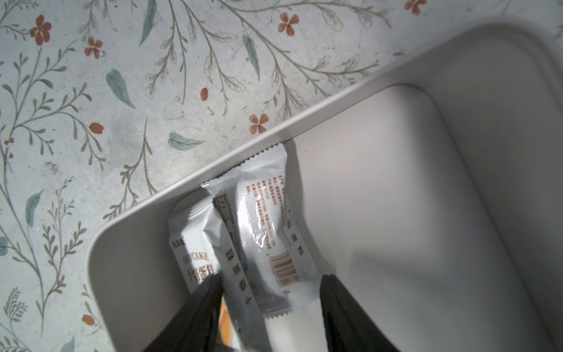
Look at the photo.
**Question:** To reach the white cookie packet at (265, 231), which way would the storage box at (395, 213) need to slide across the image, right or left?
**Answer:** left

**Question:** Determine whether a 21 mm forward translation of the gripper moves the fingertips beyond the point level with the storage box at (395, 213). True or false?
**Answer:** false

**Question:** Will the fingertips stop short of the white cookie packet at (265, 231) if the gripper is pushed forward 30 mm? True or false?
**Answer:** false

